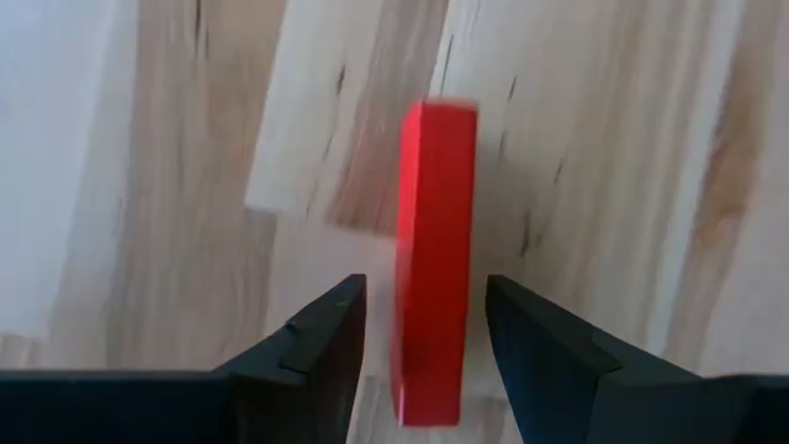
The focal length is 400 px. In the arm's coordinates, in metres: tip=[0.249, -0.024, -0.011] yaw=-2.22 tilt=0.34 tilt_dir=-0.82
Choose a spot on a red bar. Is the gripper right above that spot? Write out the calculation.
Red bar: pixel (434, 267)
Where the gripper would land: (434, 295)
Error right in the image ≈ -0.003 m
Error up in the image ≈ 0.010 m
Image right, in the arm's axes = (cos(yaw), sin(yaw)) = (cos(-2.22), sin(-2.22)) = (-0.605, -0.797)
Image up, in the arm's axes = (-sin(yaw), cos(yaw)) = (0.797, -0.605)
Move = error right × image right + error up × image up = -0.003 × (-0.605, -0.797) + 0.010 × (0.797, -0.605) = (0.010, -0.004) m
Target = tip + move = (0.249, -0.024) + (0.010, -0.004) = (0.259, -0.028) m
Distance to move = √(0.010² + (-0.004)²) = 0.011 m
Lined up (within 0.02 m)? 0.011 < 0.02, so yes
